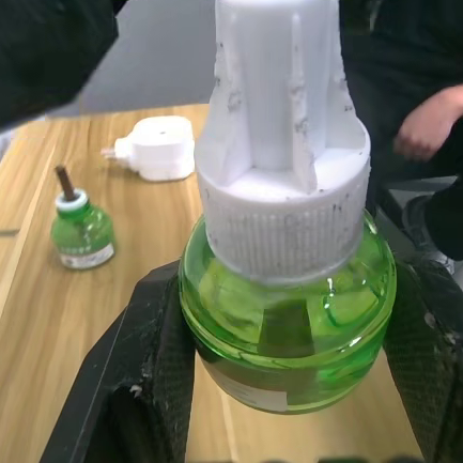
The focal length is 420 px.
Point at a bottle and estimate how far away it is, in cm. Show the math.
Pixel: (82, 234)
Edges: (57, 217), (109, 217)
Size in the image = 109 − 57 = 52 px
Real size ≈ 3.6 cm
Depth = focal length × real size / size in the image = 420 × 3.6 / 52 = 29.1 cm
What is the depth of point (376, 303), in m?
0.07
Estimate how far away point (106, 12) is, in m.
0.08
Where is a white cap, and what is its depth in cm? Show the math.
Pixel: (282, 150)
Edges: (203, 133), (367, 133)
Size in the image = 367 − 203 = 164 px
Real size ≈ 2.3 cm
Depth = focal length × real size / size in the image = 420 × 2.3 / 164 = 5.9 cm
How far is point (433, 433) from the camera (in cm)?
6.6
